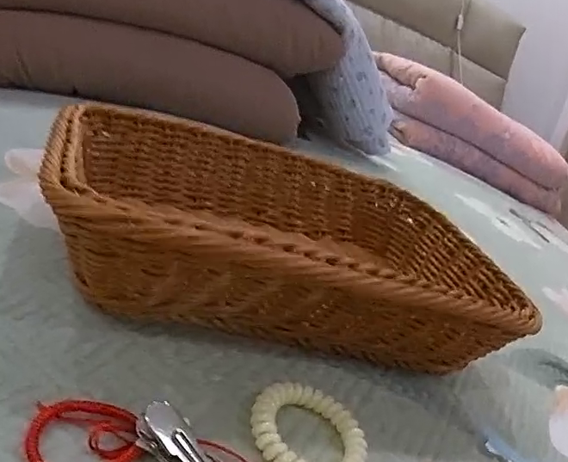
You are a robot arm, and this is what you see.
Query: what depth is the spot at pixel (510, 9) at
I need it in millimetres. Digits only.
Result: 2008
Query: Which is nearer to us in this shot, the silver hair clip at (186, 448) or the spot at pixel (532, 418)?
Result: silver hair clip at (186, 448)
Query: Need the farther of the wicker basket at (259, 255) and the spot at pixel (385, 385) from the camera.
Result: spot at pixel (385, 385)
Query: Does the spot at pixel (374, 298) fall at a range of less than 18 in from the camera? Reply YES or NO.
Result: YES
